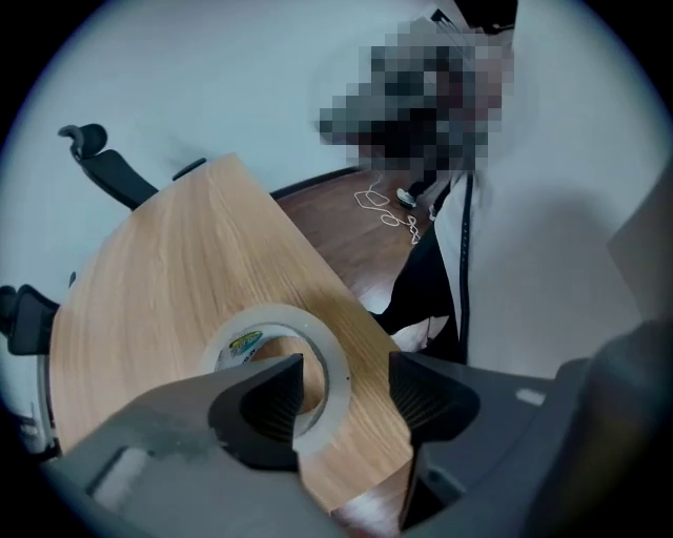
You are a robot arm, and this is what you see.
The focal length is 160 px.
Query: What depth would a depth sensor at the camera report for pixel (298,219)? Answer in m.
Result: 1.37 metres
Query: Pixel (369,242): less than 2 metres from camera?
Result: yep
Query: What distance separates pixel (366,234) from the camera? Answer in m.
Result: 1.33 metres
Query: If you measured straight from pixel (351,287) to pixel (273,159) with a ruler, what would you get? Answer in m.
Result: 1.26 metres
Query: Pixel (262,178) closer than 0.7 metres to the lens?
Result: nope
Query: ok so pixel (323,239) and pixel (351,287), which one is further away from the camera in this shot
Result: pixel (323,239)
